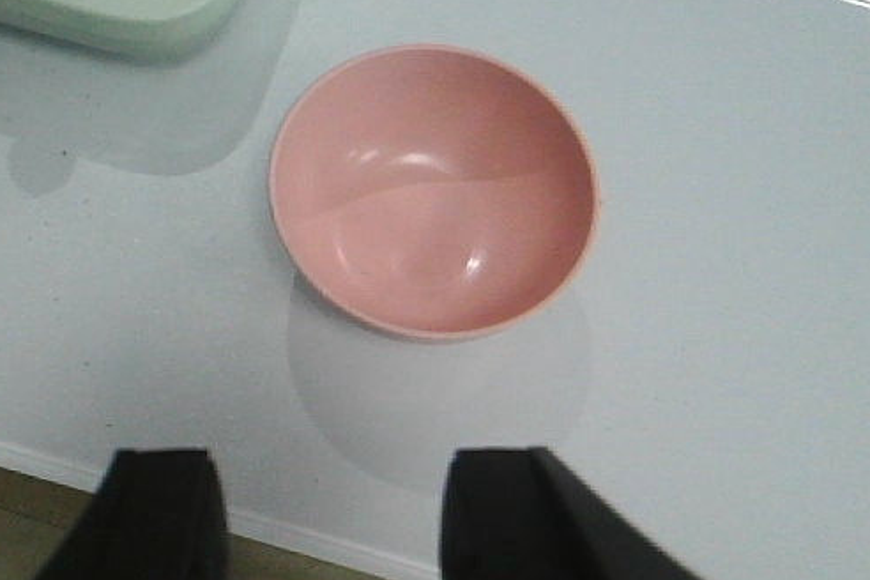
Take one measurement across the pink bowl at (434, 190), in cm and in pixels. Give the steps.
Real size ≈ 13.4 cm
Edge pixels: (346, 63), (517, 319)
Apparent size = √((517 - 346)² + (319 - 63)²) = 308 px
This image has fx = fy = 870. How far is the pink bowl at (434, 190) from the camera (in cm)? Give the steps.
Distance = focal length · real size / apparent size = 870 · 13.4 / 308 = 37.9 cm
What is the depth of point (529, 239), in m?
0.372
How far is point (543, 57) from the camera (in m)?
0.451
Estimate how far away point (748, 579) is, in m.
0.357
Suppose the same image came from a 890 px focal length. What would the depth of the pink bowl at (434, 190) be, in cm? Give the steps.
Distance = focal length · real size / apparent size = 890 · 13.4 / 308 = 38.7 cm
